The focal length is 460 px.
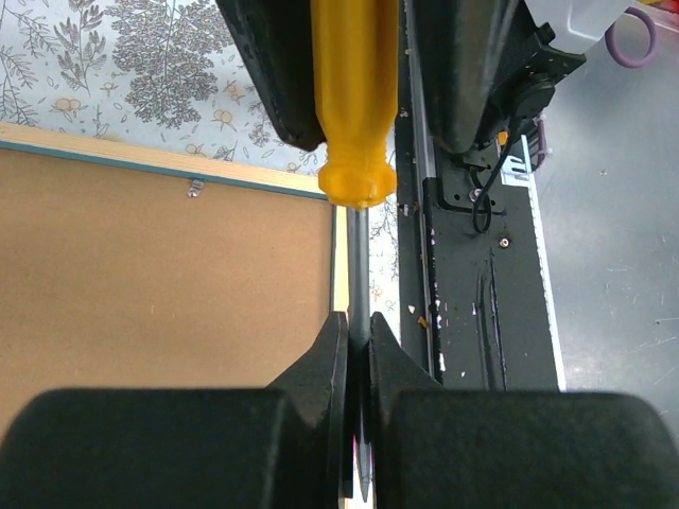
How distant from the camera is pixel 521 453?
30 millimetres

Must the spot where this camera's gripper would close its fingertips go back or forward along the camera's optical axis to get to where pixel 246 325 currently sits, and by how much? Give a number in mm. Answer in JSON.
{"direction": "forward", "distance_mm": 189}

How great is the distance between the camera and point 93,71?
0.378m

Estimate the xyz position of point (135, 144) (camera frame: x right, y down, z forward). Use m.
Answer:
(-0.152, -0.082, 0.349)

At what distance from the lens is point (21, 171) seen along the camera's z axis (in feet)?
1.078

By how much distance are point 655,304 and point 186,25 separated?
21.57 inches

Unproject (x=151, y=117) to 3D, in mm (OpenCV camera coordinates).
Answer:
(-152, -111, 380)

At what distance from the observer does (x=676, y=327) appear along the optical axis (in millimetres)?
470

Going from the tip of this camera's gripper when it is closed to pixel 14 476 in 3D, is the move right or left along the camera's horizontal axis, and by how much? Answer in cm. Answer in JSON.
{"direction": "left", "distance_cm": 2.9}

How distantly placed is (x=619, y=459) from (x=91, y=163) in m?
0.382

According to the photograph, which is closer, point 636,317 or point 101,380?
point 101,380

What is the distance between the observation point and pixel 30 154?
33.4cm

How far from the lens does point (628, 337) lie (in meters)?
0.446

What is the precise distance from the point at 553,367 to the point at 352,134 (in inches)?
15.37

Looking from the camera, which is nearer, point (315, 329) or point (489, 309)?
point (315, 329)

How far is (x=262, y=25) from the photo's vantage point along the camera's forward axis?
82 mm

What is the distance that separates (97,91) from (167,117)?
0.055m

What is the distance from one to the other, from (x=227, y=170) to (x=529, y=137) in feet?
1.093

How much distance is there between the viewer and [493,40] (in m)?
0.073

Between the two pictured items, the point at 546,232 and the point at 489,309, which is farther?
the point at 546,232

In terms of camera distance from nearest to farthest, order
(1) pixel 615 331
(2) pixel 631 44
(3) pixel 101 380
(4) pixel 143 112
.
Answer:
(3) pixel 101 380 < (4) pixel 143 112 < (1) pixel 615 331 < (2) pixel 631 44

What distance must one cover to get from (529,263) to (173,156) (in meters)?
0.335

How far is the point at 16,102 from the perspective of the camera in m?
0.353

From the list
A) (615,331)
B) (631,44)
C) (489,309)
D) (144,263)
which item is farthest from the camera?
(631,44)

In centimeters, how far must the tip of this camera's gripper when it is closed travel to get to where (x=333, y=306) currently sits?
20.5

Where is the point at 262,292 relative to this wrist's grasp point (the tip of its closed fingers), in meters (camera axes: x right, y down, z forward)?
(-0.065, 0.008, 0.199)

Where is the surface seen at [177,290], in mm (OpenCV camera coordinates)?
(-115, 26, 332)
